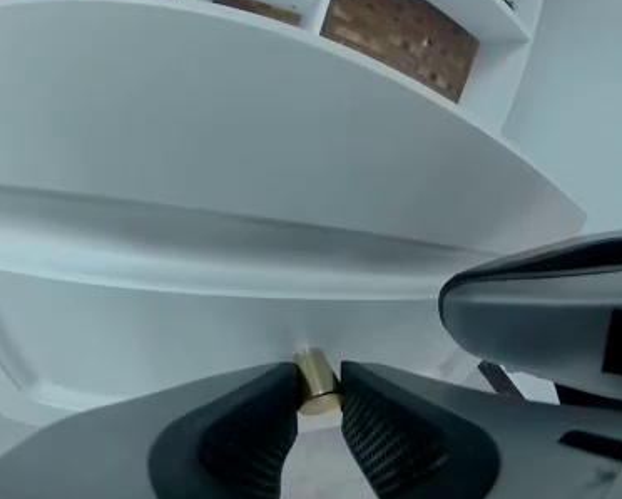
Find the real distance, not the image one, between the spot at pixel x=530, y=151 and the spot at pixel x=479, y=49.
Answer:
Somewhere around 50.1 cm.
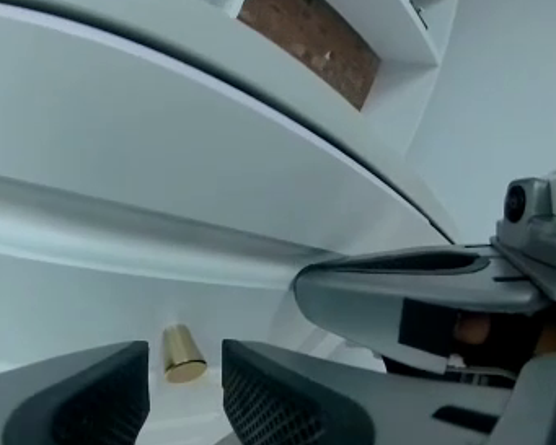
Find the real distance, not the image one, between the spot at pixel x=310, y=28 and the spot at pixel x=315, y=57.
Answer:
Somewhere around 10.4 cm.
